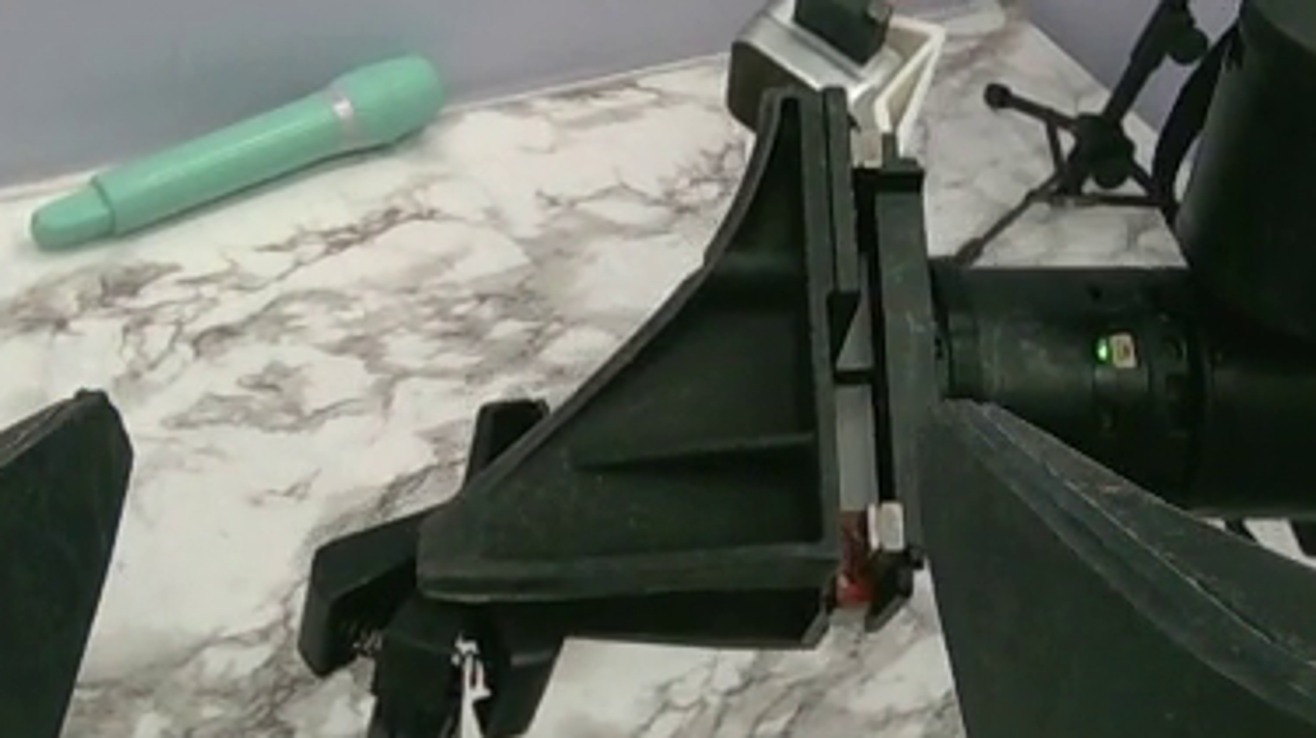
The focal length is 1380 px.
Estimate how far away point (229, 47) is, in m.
0.72
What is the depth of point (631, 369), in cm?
26.9
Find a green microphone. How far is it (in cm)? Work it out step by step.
Pixel: (379, 103)
Edge pixels: (31, 224), (438, 84)
Size in the image = √((438 − 31)² + (224 − 84)²) = 430 px
True size ≈ 23.1 cm
Depth = focal length × true size / size in the image = 1380 × 23.1 / 430 = 74.1 cm
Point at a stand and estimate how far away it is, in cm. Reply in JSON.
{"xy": [1093, 155], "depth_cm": 83.6}
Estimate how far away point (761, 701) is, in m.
0.58
